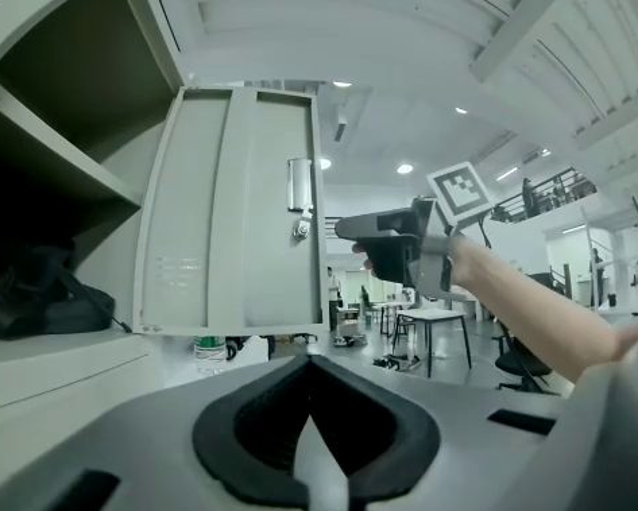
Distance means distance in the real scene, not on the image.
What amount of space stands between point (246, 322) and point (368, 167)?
20.550 ft

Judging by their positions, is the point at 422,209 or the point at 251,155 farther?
the point at 251,155

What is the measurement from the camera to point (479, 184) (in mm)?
197

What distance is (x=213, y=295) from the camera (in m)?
0.234

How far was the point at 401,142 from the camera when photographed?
469.6 centimetres

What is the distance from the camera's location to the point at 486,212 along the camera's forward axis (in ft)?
0.642

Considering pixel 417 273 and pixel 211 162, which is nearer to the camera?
pixel 417 273

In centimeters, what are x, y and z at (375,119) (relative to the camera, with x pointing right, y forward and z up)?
(132.0, 406.7, 308.8)

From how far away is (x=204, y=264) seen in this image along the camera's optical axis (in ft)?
0.788

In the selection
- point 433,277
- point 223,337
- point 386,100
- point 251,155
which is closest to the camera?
point 433,277

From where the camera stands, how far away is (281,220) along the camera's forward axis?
28.4 cm

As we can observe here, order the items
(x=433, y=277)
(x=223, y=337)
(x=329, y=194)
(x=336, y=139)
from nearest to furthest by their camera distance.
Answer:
(x=433, y=277), (x=223, y=337), (x=336, y=139), (x=329, y=194)

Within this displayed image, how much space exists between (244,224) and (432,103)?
530.0cm

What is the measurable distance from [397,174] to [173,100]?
662.7cm

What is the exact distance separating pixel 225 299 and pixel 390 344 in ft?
13.575

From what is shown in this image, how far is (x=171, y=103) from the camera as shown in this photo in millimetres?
264

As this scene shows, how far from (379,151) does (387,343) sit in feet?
15.477

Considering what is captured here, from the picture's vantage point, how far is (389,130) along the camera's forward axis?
434.3 centimetres

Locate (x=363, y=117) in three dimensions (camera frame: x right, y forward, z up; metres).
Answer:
(1.034, 4.044, 3.090)

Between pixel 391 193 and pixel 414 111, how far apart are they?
2.783 meters

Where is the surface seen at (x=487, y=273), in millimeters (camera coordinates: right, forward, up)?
(202, 207, -21)

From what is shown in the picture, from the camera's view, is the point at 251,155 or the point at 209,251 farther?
the point at 251,155

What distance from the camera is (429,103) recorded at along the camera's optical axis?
3551 millimetres
